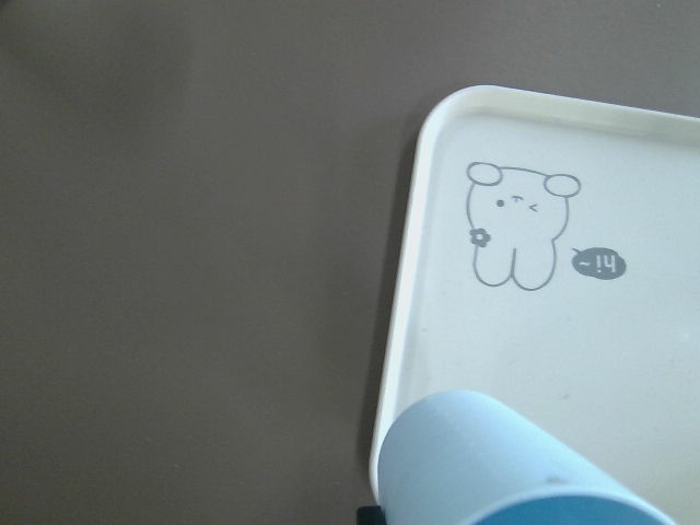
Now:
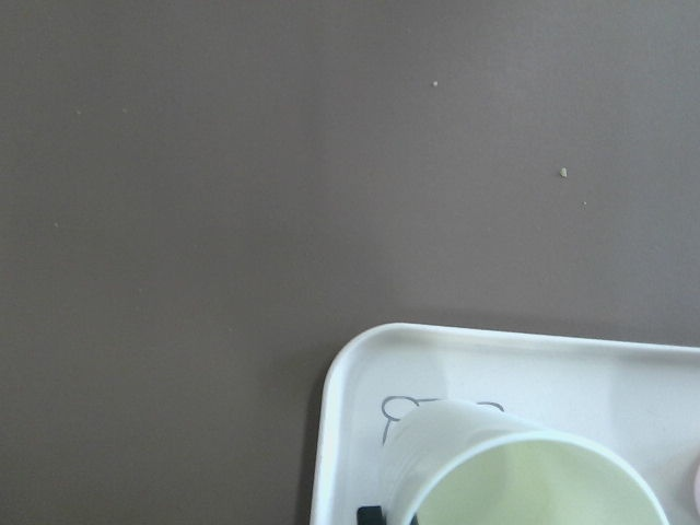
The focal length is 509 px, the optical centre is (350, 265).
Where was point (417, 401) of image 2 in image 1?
[499, 168]
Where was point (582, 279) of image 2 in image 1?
[652, 72]
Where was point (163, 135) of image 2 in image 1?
out of view
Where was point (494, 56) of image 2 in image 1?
out of view
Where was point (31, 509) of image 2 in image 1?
[141, 235]
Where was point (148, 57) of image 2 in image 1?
out of view
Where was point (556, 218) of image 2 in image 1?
[628, 16]
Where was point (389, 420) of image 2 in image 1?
[474, 183]
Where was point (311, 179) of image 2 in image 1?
out of view
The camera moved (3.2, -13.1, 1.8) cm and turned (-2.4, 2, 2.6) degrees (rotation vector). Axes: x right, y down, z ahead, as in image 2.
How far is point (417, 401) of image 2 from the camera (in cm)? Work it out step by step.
Same point in image 1: (499, 168)
Lens distortion: small
With the camera's turn undone = (499, 168) rotated by (2.4, -2, -2.6) degrees = (476, 140)
Shift in y = 140 - 401 = -261 px
Pixels from centre = 140 - 265 = -125 px
Depth = (focal length × move down - pixels from centre × move ahead) / shift = (509 × (-13.1) - (-125) × 1.8) / (-261) = (-6667.9 - (-225)) / (-261) = -6442.9 / (-261) = 24.7 cm
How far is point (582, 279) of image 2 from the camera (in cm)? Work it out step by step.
Same point in image 1: (652, 72)
Lens distortion: small
With the camera's turn undone = (652, 72) rotated by (2.4, -2, -2.6) degrees = (624, 38)
Shift in y = 38 - 279 = -241 px
Pixels from centre = 38 - 265 = -227 px
Depth = (focal length × move down - pixels from centre × move ahead) / shift = (509 × (-13.1) - (-227) × 1.8) / (-241) = (-6667.9 - (-408.6)) / (-241) = -6259.3 / (-241) = 26.0 cm
